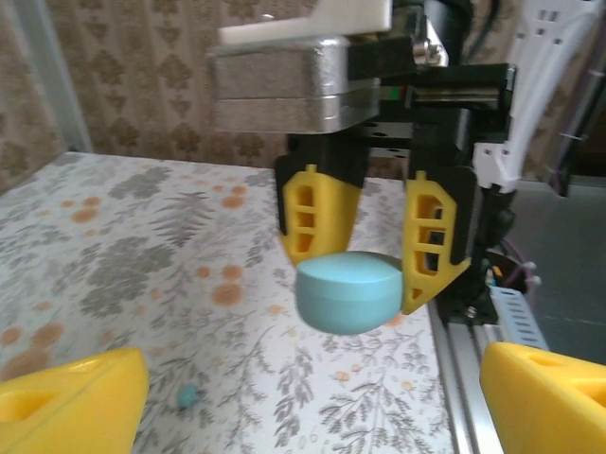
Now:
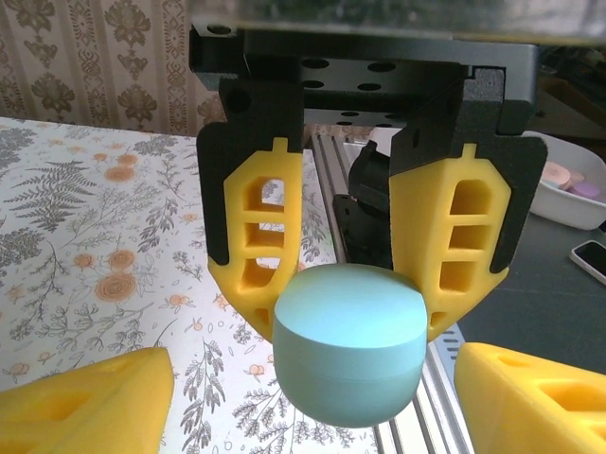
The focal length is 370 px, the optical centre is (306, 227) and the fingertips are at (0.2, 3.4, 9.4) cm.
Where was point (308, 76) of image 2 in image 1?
[373, 130]
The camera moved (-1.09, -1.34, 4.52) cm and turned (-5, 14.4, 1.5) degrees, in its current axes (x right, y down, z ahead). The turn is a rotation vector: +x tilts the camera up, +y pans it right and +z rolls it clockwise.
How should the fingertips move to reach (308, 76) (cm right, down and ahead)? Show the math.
In image 1: (373, 130)
Lens distortion: small
Corrected for the turn = (373, 130) rotated by (5, -14.4, -1.5) degrees = (277, 95)
Disparity in x = 277 - 308 = -31 px
Pixels from centre = 277 - 306 = -29 px
Depth = (focal length · move right - pixels from centre · move ahead) / disparity = (370 · (-1.09) - (-29) · 4.52) / (-31) = (-403.3 - (-131.08)) / (-31) = -272.22 / (-31) = 8.8 cm
Right of the camera = (x - centre x) · depth / focal length = (308 - 306) · 8.8 / 370 = 0.0 cm
Down from the camera = (y - centre y) · depth / focal length = (76 - 227) · 8.8 / 370 = -3.6 cm
From the fingertips = (right, down, depth) - fingertips = (0.0, -3.6, 8.8) - (0.2, 3.4, 9.4) = (-0.2, -7.0, -0.6) cm
Is that point where the fingertips would close? no
